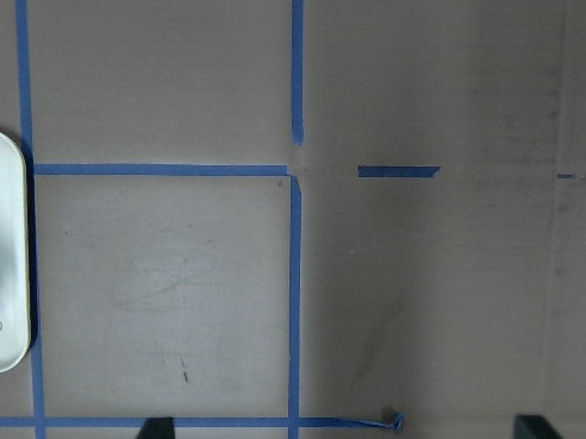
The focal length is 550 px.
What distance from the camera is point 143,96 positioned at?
1.626 ft

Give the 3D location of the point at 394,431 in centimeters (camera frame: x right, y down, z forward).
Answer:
(9.8, 20.5, 52.9)

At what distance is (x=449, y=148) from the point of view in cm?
49.9

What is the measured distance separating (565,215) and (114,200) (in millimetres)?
415

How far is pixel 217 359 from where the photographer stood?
522 millimetres

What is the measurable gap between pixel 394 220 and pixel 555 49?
0.210 m

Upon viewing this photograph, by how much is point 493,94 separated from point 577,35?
9.0cm

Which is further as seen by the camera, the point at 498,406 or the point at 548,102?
the point at 498,406

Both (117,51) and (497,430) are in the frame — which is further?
(497,430)

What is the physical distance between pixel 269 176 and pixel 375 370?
0.210 m

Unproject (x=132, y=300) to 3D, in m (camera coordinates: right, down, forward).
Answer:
(-0.149, 0.075, 0.516)

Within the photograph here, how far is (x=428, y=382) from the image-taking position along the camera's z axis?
0.524 metres

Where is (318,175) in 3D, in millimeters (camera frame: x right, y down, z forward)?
(23, -40, 502)

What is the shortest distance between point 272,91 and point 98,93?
0.155 m

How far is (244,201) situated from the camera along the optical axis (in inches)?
19.90

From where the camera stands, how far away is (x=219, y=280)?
1.685 feet

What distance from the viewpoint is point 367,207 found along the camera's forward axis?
1.658 feet

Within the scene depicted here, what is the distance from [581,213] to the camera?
19.87 inches

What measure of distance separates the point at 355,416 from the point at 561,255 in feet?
0.814

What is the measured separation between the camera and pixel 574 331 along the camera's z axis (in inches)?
20.37

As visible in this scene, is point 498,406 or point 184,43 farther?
point 498,406
